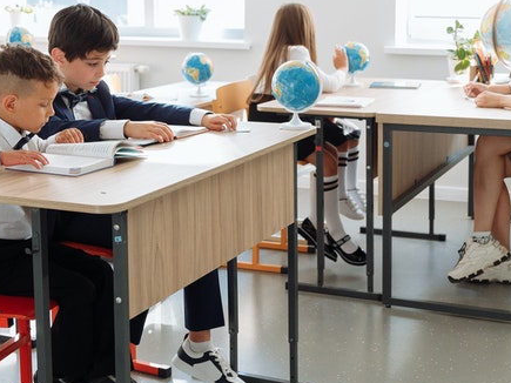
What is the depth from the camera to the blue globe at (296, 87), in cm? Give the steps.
Edges: (296, 60), (296, 114)
Physical size across the view ≈ 16.1 cm
Size in pixels = 114 − 60 = 54 px
Focal length ≈ 970 px
Depth = focal length × physical size ÷ size in pixels = 970 × 16.1 ÷ 54 = 289.2 cm
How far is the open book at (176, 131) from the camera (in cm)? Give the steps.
Edges: (127, 143), (204, 127)
Physical size across the view ≈ 22.5 cm
Size in pixels = √((204 − 127)² + (143 − 127)²) = 79 px
Depth = focal length × physical size ÷ size in pixels = 970 × 22.5 ÷ 79 = 276.3 cm
